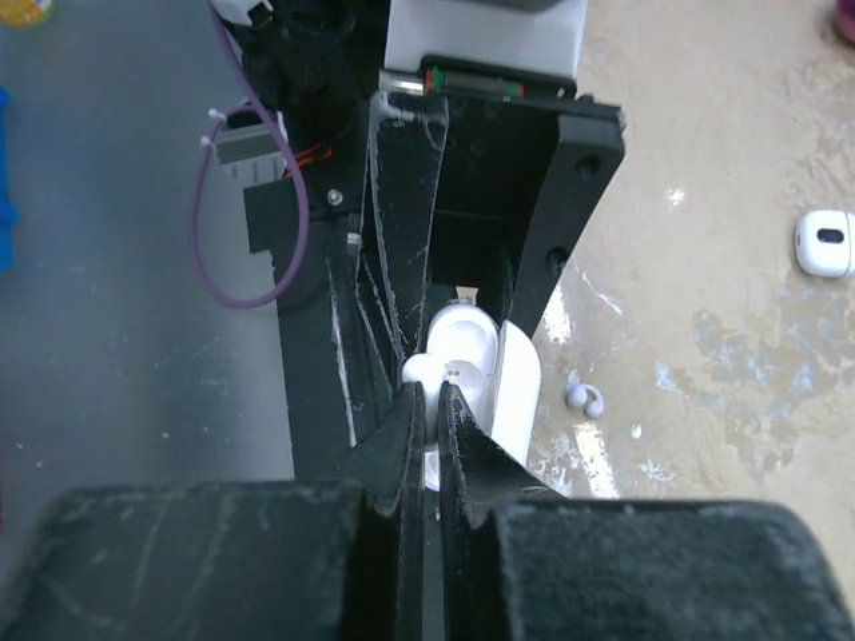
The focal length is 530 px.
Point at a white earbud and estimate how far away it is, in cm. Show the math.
Position in the image: (583, 394)
Edges: (569, 388), (603, 409)
Apparent size = sqrt((603 - 569)^2 + (409 - 388)^2) = 40 px
Actual size: about 2.9 cm
Distance from the camera = focal length * actual size / apparent size = 530 * 2.9 / 40 = 38.4 cm
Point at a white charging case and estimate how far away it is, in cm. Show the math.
Position in the image: (823, 233)
Edges: (824, 210), (824, 275)
Apparent size = 275 - 210 = 65 px
Actual size: about 5.2 cm
Distance from the camera = focal length * actual size / apparent size = 530 * 5.2 / 65 = 42.4 cm
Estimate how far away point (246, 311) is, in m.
0.437
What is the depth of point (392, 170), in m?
0.152
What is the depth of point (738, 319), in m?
0.406
